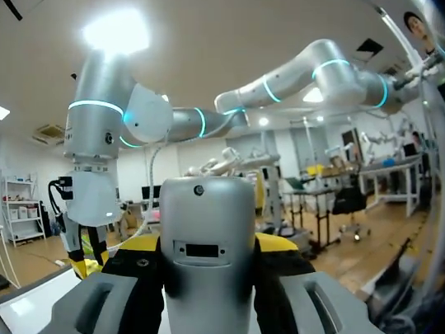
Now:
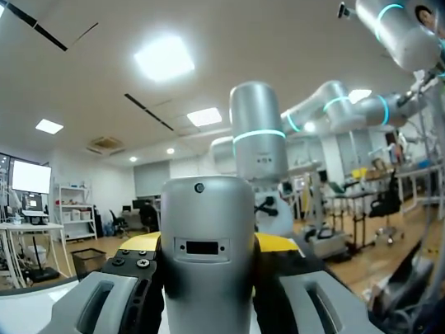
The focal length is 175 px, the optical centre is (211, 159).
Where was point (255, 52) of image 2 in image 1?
[216, 35]
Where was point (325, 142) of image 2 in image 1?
[278, 137]
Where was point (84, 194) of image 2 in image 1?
[30, 188]
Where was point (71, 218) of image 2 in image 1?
[18, 216]
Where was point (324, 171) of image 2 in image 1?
[278, 167]
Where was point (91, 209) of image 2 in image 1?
[37, 205]
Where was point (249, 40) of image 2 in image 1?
[212, 22]
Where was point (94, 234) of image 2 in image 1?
[42, 233]
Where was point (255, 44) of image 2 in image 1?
[219, 27]
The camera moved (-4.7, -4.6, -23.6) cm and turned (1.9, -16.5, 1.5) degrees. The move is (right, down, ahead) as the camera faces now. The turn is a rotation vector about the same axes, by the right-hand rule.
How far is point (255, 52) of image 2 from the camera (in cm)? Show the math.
In image 1: (216, 35)
Lens distortion: too large to triangulate
Depth by eye ≈ 193.2 cm
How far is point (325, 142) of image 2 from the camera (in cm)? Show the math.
In image 1: (278, 137)
Lens distortion: too large to triangulate
Depth by eye ≈ 442.3 cm
